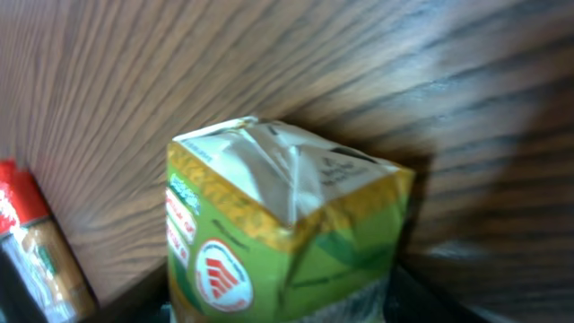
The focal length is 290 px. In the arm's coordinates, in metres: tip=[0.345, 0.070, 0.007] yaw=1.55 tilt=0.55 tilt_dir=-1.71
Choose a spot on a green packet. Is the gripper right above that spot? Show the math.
Green packet: pixel (285, 205)
Going straight down, the gripper lands at: (314, 232)
Offset right in the picture ≈ 0.013 m, after correcting for the viewing angle (in raw pixels, the point is left of the landing spot)
Offset up in the picture ≈ 0.037 m
Picture right, in the arm's axes = (cos(yaw), sin(yaw)) = (cos(1.55), sin(1.55)) = (0.021, 1.000)
Picture up, in the arm's axes = (-sin(yaw), cos(yaw)) = (-1.000, 0.021)
Move = offset right · picture right + offset up · picture up = 0.013 · (0.021, 1.000) + 0.037 · (-1.000, 0.021) = (-0.037, 0.014) m
Target = tip + move = (0.345, 0.070) + (-0.037, 0.014) = (0.308, 0.084) m
Length of the move = √((-0.037)² + 0.014²) = 0.040 m
Lined up (within 0.02 m)? 0.040 ≥ 0.02, so no
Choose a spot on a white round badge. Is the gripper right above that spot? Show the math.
White round badge: pixel (224, 285)
Going straight down, the gripper lands at: (314, 232)
Offset right in the picture ≈ 0.004 m
Offset up in the picture ≈ 0.019 m, after correcting for the viewing angle (in raw pixels, the point is below the landing spot)
Picture right, in the arm's axes = (cos(yaw), sin(yaw)) = (cos(1.55), sin(1.55)) = (0.021, 1.000)
Picture up, in the arm's axes = (-sin(yaw), cos(yaw)) = (-1.000, 0.021)
Move = offset right · picture right + offset up · picture up = 0.004 · (0.021, 1.000) + 0.019 · (-1.000, 0.021) = (-0.019, 0.004) m
Target = tip + move = (0.345, 0.070) + (-0.019, 0.004) = (0.326, 0.074) m
Length of the move = √((-0.019)² + 0.004²) = 0.019 m
Lined up (within 0.02 m)? 0.019 < 0.02, so yes
